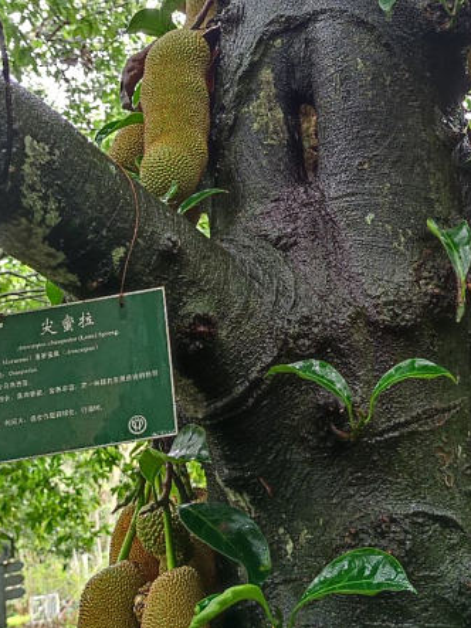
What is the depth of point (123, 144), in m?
1.137
